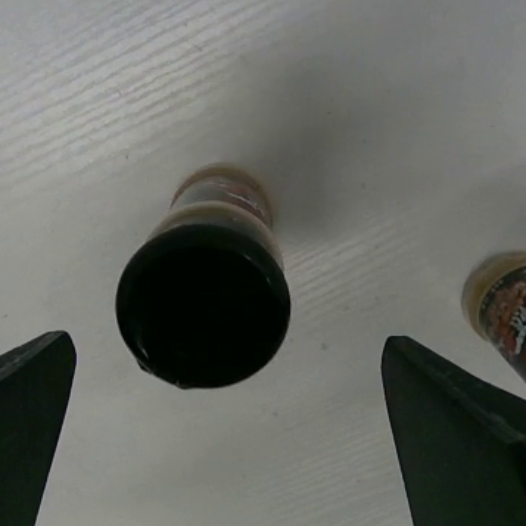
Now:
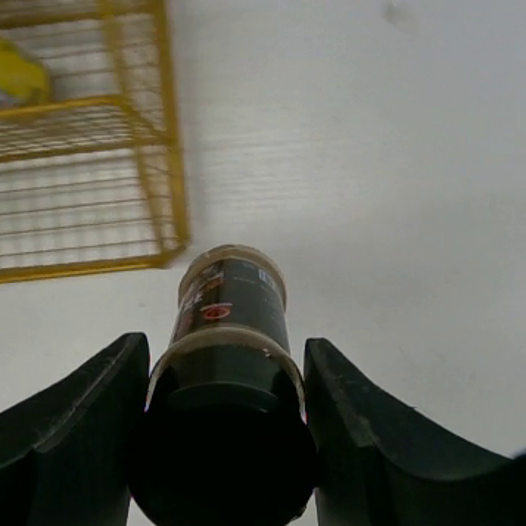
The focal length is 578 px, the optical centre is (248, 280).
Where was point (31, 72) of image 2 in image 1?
out of view
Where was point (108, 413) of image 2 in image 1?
on the gripper
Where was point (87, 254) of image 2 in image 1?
out of view
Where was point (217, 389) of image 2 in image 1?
moved
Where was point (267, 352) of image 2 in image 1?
moved
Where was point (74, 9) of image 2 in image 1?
out of view
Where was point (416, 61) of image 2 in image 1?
out of view
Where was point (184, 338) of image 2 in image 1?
moved
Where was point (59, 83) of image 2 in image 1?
out of view
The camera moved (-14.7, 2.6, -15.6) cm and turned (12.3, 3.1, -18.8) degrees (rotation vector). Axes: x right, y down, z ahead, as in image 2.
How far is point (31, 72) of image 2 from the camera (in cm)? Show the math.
Match in image 1: out of view, so can't triangulate
Estimated depth ~ 32.4 cm
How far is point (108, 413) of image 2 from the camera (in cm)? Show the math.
Match in image 1: it moves with the camera, so can't triangulate
Estimated depth ~ 10.7 cm
